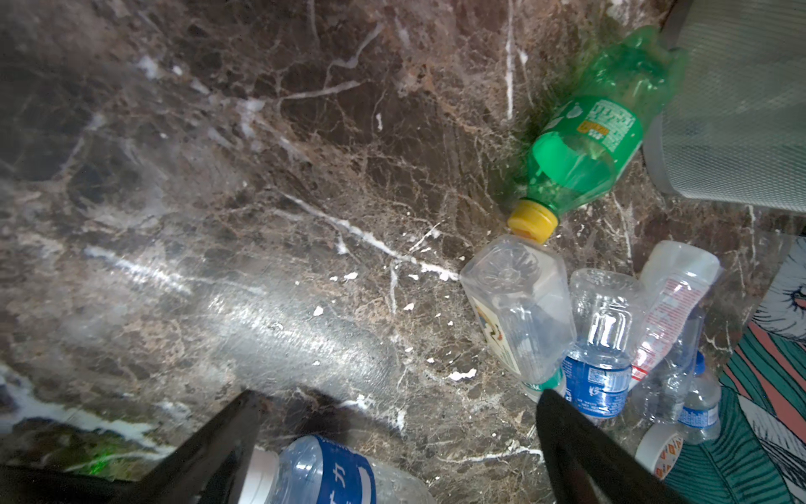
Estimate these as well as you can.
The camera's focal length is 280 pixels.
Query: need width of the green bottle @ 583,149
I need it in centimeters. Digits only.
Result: 6
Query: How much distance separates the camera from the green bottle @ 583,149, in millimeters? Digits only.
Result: 186
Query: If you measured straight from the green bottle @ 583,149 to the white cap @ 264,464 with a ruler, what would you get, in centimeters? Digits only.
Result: 27
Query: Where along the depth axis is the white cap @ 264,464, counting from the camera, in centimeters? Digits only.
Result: 16
